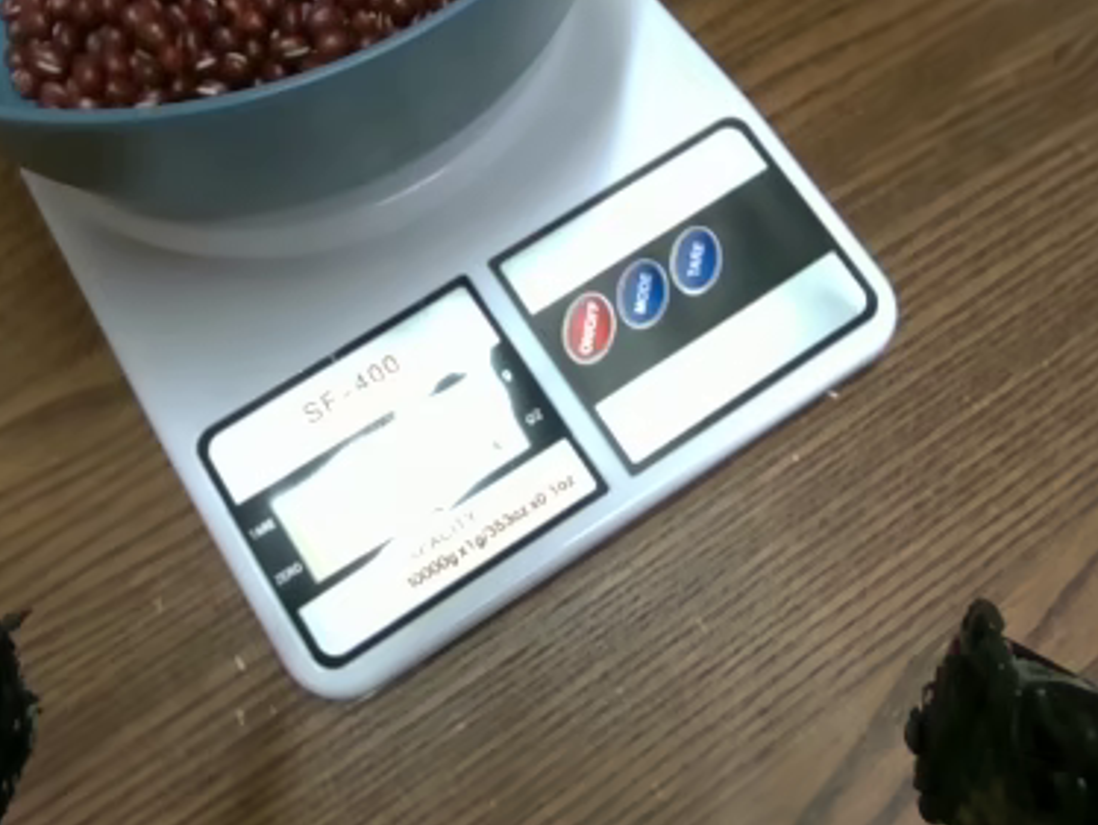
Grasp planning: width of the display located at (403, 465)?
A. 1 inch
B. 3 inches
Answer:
B. 3 inches
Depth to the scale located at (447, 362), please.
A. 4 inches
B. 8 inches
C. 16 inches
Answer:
B. 8 inches
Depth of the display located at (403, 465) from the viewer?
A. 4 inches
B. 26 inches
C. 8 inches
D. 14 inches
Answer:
C. 8 inches
